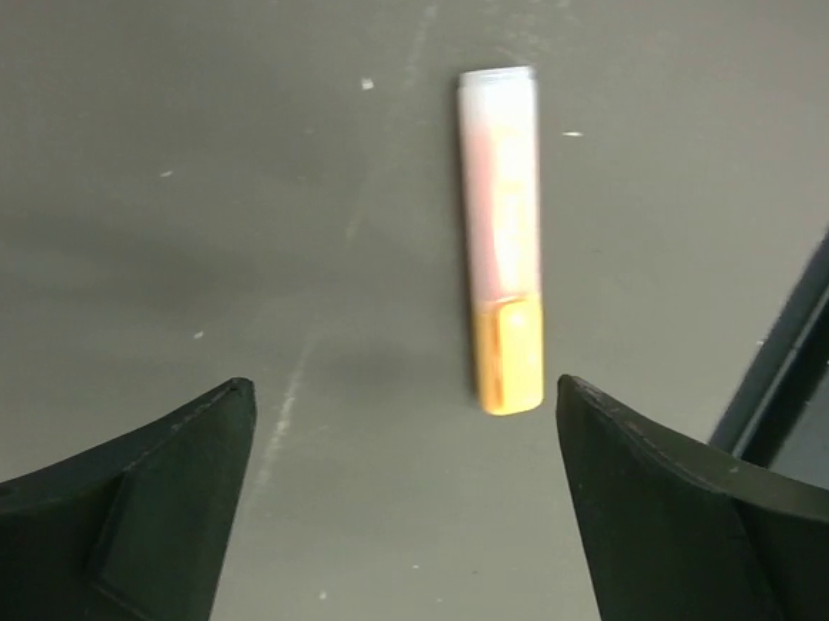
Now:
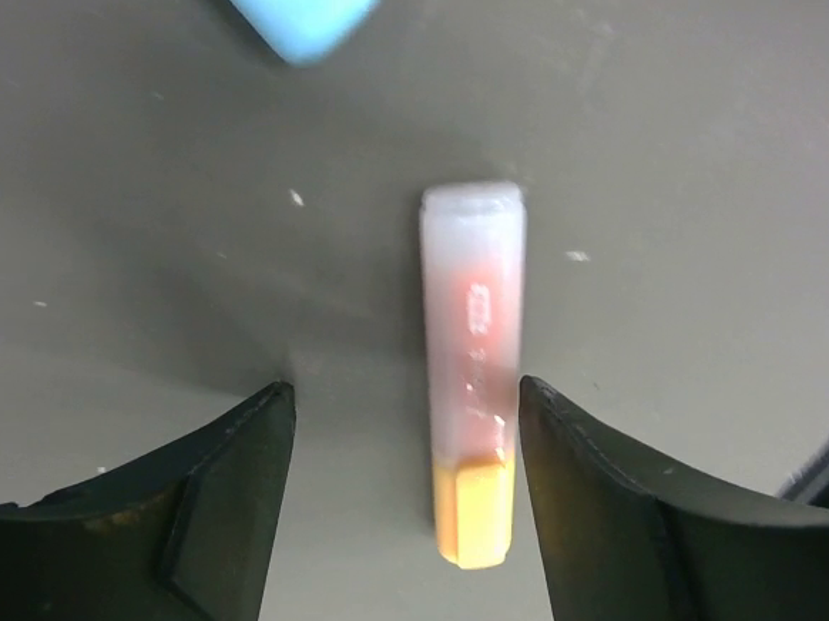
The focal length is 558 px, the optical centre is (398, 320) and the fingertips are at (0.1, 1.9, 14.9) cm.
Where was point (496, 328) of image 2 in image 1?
[518, 180]
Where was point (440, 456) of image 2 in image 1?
[479, 302]
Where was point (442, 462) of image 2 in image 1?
[481, 307]
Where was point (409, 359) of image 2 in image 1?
[451, 221]
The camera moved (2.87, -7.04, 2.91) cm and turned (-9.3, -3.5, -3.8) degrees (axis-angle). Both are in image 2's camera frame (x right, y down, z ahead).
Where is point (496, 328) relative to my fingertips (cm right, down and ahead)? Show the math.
Match in image 1: (518, 180)
Lens distortion: small
Without the rotation = (518, 180) rotated by (9.3, 3.5, 3.8) degrees = (575, 86)
Parallax in y = 86 - 328 = -242 px
Pixels from centre = 86 - 320 = -234 px
Depth = (focal length * move down - pixels from centre * move ahead) / parallax = (558 * (-7.04) - (-234) * 2.91) / (-242) = (-3928.32 - (-680.94)) / (-242) = -3247.38 / (-242) = 13.4 cm
Right of the camera = (x - centre x) * depth / focal length = (496 - 398) * 13.4 / 558 = 2.4 cm
Down from the camera = (y - centre y) * depth / focal length = (328 - 320) * 13.4 / 558 = 0.2 cm
Offset = (right, down, depth) - fingertips = (2.4, 0.2, 13.4) - (0.1, 1.9, 14.9) = (2.3, -1.7, -1.5) cm
Is that point where the fingertips would close? no
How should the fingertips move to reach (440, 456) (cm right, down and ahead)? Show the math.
Match in image 1: (479, 302)
Lens distortion: small
Without the rotation = (479, 302) rotated by (9.3, 3.5, 3.8) degrees = (520, 216)
Parallax in y = 216 - 456 = -240 px
Pixels from centre = 216 - 320 = -104 px
Depth = (focal length * move down - pixels from centre * move ahead) / parallax = (558 * (-7.04) - (-104) * 2.91) / (-240) = (-3928.32 - (-302.64)) / (-240) = -3625.68 / (-240) = 15.1 cm
Right of the camera = (x - centre x) * depth / focal length = (440 - 398) * 15.1 / 558 = 1.1 cm
Down from the camera = (y - centre y) * depth / focal length = (456 - 320) * 15.1 / 558 = 3.7 cm
Offset = (right, down, depth) - fingertips = (1.1, 3.7, 15.1) - (0.1, 1.9, 14.9) = (1.0, 1.8, 0.2) cm
Is that point where the fingertips would close? maybe
